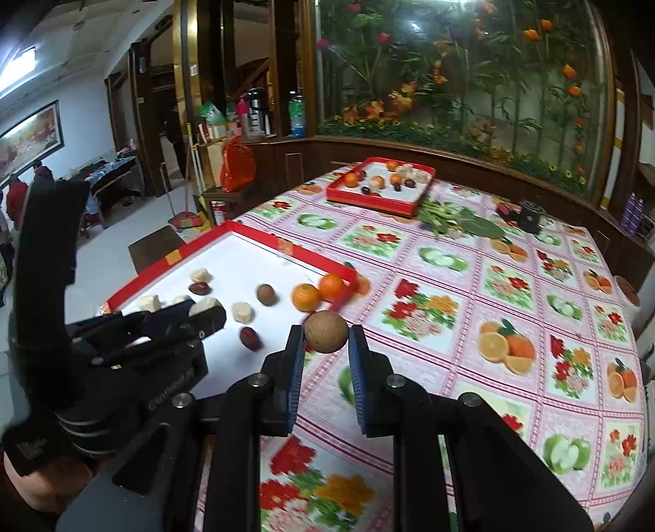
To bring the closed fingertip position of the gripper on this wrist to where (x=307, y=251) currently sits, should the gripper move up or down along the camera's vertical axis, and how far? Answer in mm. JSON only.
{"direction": "up", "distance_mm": 60}

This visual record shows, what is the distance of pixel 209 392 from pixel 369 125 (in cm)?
137.2

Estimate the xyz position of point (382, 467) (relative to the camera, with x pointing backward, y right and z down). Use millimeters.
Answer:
(-145, 45, 152)

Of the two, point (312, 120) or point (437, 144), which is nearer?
point (437, 144)

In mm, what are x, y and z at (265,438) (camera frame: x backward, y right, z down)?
(-168, -48, 136)

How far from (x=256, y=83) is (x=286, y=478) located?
83.19 inches

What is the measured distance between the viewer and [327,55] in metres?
1.039

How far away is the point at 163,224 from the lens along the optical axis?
2.122 m

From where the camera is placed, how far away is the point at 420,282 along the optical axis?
0.311m

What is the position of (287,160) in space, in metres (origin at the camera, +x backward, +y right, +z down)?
(-1.401, -0.222, -0.654)

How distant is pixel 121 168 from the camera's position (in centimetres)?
228.1

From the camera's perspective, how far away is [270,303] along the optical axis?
279 millimetres

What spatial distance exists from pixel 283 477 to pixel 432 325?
21.2cm

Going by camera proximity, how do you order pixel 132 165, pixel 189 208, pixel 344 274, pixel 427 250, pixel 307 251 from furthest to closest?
pixel 132 165
pixel 189 208
pixel 427 250
pixel 307 251
pixel 344 274

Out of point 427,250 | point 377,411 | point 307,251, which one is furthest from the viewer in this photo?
point 427,250

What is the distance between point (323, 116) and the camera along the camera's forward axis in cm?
129.0

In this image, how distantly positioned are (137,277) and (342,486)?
1.141 feet

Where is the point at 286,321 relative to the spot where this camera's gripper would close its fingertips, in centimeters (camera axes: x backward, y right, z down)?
(-13.6, -4.1, 1.8)

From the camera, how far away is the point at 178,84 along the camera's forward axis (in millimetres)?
1422

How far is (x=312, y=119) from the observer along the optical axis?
1.278m

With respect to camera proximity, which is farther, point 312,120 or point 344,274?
point 312,120

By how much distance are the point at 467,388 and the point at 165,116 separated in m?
4.223

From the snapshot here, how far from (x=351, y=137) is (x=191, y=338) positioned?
1385 millimetres

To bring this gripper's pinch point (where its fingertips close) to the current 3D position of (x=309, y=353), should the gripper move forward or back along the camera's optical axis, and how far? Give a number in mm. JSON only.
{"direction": "forward", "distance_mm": 108}

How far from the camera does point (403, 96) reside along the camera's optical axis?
3.236 ft

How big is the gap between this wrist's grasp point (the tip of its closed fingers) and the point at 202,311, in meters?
0.099
